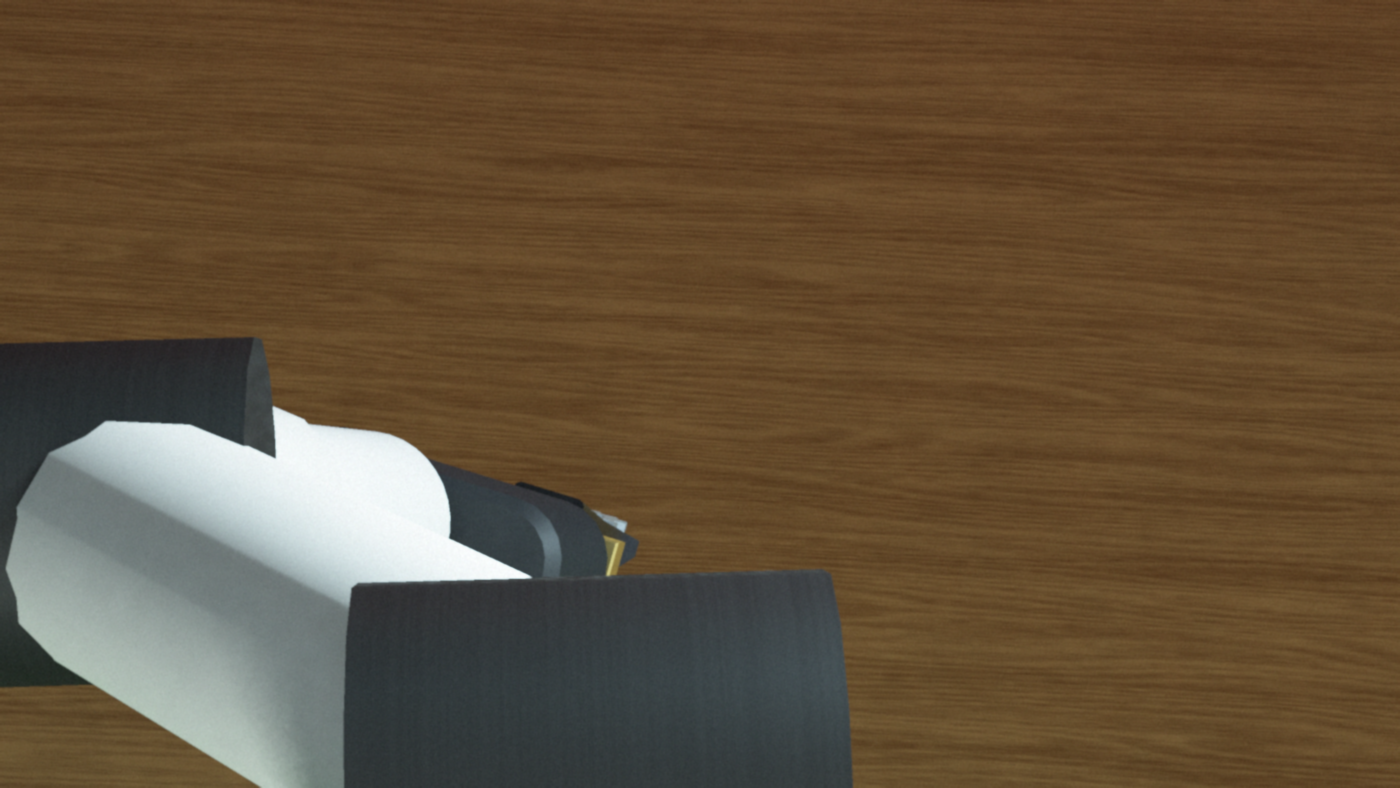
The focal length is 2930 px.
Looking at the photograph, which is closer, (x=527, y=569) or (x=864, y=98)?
(x=527, y=569)

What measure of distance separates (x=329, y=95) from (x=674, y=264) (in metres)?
0.318

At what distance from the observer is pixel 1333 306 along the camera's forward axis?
214.9 cm

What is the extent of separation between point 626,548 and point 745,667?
38.3cm

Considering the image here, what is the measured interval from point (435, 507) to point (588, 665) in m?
0.256

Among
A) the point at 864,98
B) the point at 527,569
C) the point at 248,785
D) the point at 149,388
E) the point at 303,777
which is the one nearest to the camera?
the point at 303,777

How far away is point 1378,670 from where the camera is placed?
194.3 cm

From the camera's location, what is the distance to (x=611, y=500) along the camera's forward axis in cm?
202.0

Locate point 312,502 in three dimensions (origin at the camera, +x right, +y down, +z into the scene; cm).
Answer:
(-6.4, 1.8, 48.2)

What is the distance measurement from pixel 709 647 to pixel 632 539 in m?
0.385

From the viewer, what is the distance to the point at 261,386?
55.4cm

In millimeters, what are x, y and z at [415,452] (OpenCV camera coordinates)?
(-65, 13, 670)

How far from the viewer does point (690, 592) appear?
1.393 ft

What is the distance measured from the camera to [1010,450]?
6.745ft

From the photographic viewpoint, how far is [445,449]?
6.712 ft

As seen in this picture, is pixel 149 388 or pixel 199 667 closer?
pixel 199 667

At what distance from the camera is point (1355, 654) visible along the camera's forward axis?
1.951 metres

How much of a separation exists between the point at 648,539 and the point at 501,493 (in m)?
1.329

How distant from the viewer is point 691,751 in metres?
0.405

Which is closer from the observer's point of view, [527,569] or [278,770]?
[278,770]

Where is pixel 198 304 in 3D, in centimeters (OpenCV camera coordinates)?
(-36.4, -6.5, 212.7)

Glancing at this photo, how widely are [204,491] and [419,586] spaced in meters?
0.078

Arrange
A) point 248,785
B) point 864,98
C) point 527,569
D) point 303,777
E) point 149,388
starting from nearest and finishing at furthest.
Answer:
1. point 303,777
2. point 149,388
3. point 527,569
4. point 248,785
5. point 864,98
